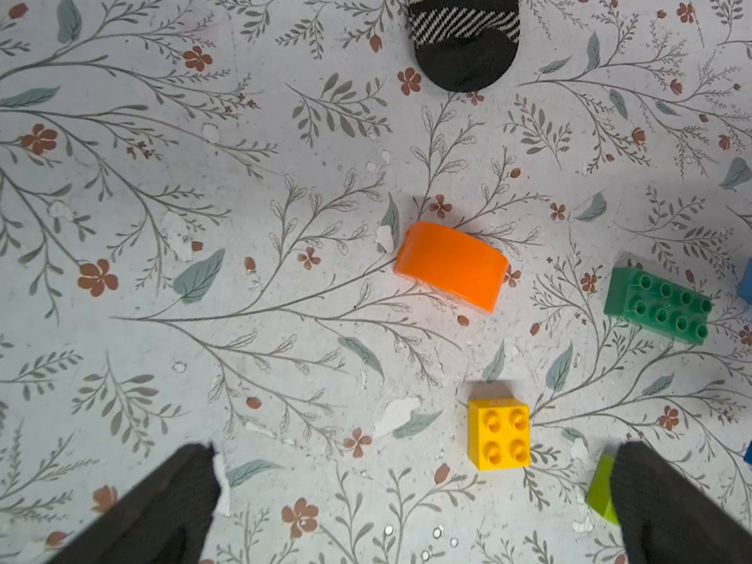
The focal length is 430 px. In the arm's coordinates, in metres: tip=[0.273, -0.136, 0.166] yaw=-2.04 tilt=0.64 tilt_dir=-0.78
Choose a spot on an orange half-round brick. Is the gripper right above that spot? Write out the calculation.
Orange half-round brick: pixel (452, 265)
Spot straight below the gripper: (363, 355)
Offset right in the image ≈ 0.044 m
Offset up in the image ≈ 0.048 m
Image right, in the arm's axes = (cos(yaw), sin(yaw)) = (cos(-2.04), sin(-2.04)) = (-0.452, -0.892)
Image up, in the arm's axes = (-sin(yaw), cos(yaw)) = (0.892, -0.452)
Move = offset right · image right + offset up · image up = 0.044 · (-0.452, -0.892) + 0.048 · (0.892, -0.452) = (0.023, -0.061) m
Goal = tip + move = (0.273, -0.136) + (0.023, -0.061) = (0.296, -0.197) m
Distance to move = √(0.023² + (-0.061)²) = 0.065 m
Lined up (within 0.02 m)? 0.065 ≥ 0.02, so no
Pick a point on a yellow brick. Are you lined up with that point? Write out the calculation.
Yellow brick: pixel (497, 434)
Spot straight below the gripper: (363, 355)
Offset right in the image ≈ 0.076 m
Offset up in the image ≈ -0.041 m
Image right, in the arm's axes = (cos(yaw), sin(yaw)) = (cos(-2.04), sin(-2.04)) = (-0.452, -0.892)
Image up, in the arm's axes = (-sin(yaw), cos(yaw)) = (0.892, -0.452)
Move = offset right · image right + offset up · image up = 0.076 · (-0.452, -0.892) + (-0.041) · (0.892, -0.452) = (-0.071, -0.049) m
Goal = tip + move = (0.273, -0.136) + (-0.071, -0.049) = (0.202, -0.185) m
Distance to move = √((-0.071)² + (-0.049)²) = 0.086 m
Lined up (within 0.02 m)? 0.086 ≥ 0.02, so no
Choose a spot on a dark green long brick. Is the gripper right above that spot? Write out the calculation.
Dark green long brick: pixel (657, 304)
Spot straight below the gripper: (363, 355)
Offset right in the image ≈ 0.192 m
Offset up in the image ≈ 0.027 m
Image right, in the arm's axes = (cos(yaw), sin(yaw)) = (cos(-2.04), sin(-2.04)) = (-0.452, -0.892)
Image up, in the arm's axes = (-sin(yaw), cos(yaw)) = (0.892, -0.452)
Move = offset right · image right + offset up · image up = 0.192 · (-0.452, -0.892) + 0.027 · (0.892, -0.452) = (-0.063, -0.183) m
Goal = tip + move = (0.273, -0.136) + (-0.063, -0.183) = (0.210, -0.319) m
Distance to move = √((-0.063)² + (-0.183)²) = 0.194 m
Lined up (within 0.02 m)? 0.194 ≥ 0.02, so no
